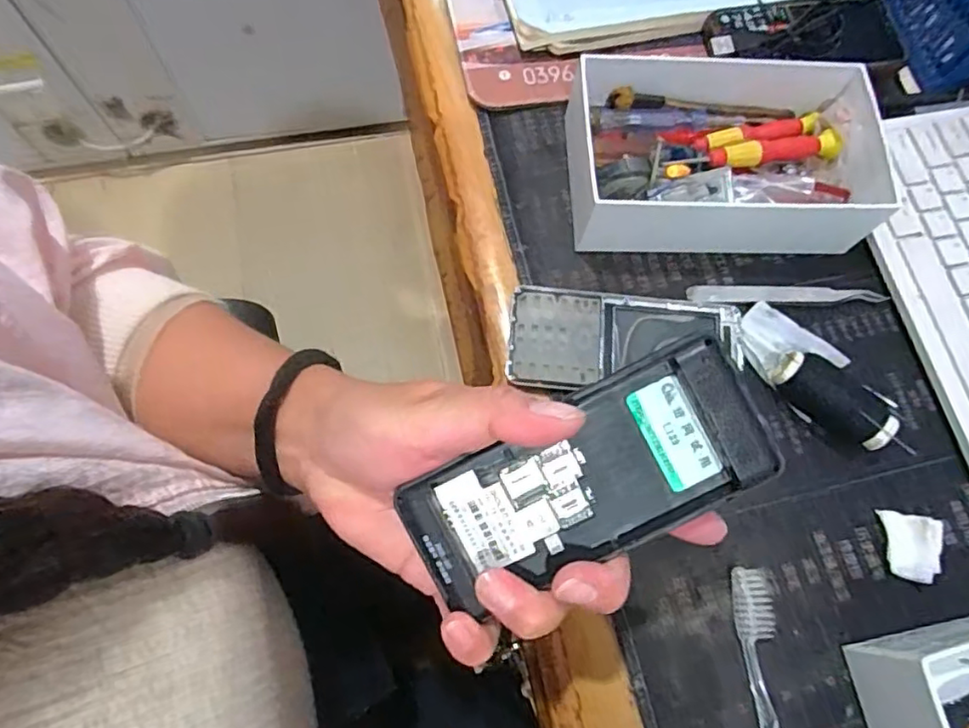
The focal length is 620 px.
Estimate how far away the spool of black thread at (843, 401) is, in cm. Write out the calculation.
Opposite edges: (774, 367), (897, 435)
True size across the line of sight ≈ 7.5 cm
Size in the image = √((897 − 774)² + (435 − 367)²) = 141 px
Distance from the camera = focal length × true size ÷ size in the image = 620 × 7.5 ÷ 141 = 33.0 cm
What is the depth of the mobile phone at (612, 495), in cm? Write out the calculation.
Opposite edges: (422, 561), (752, 398)
True size across the line of sight ≈ 13.3 cm
Size in the image = √((752 − 422)² + (561 − 398)²) = 368 px
Distance from the camera = focal length × true size ÷ size in the image = 620 × 13.3 ÷ 368 = 22.4 cm
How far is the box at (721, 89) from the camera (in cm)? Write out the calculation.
Opposite edges: (567, 152), (890, 158)
True size across the line of sight ≈ 18.8 cm
Size in the image = √((890 − 567)² + (158 − 152)²) = 323 px
Distance from the camera = focal length × true size ÷ size in the image = 620 × 18.8 ÷ 323 = 36.1 cm
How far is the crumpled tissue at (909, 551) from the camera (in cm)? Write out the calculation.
Opposite edges: (910, 514), (910, 581)
True size across the line of sight ≈ 3.5 cm
Size in the image = 581 − 514 = 67 px
Distance from the camera = focal length × true size ÷ size in the image = 620 × 3.5 ÷ 67 = 32.4 cm
